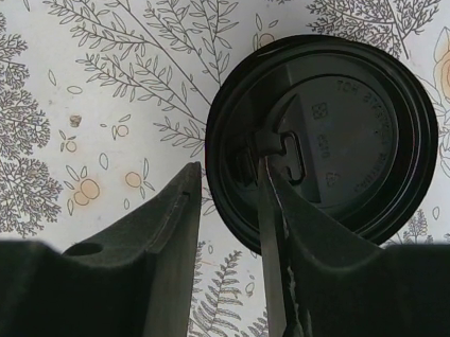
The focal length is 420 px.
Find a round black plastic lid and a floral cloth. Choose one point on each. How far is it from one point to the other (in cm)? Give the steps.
Round black plastic lid: at (328, 107), depth ≈ 18.1 cm
Floral cloth: at (73, 29), depth ≈ 19.6 cm
Gap across the image ≈ 12.2 cm
Depth gap = 19.6 − 18.1 = 1.5 cm
Total distance = √(gap across the image² + depth gap²) = √(12.2² + 1.5²) = 12.3 cm
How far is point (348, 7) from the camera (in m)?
0.187
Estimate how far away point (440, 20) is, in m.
0.187
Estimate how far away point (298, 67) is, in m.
0.174
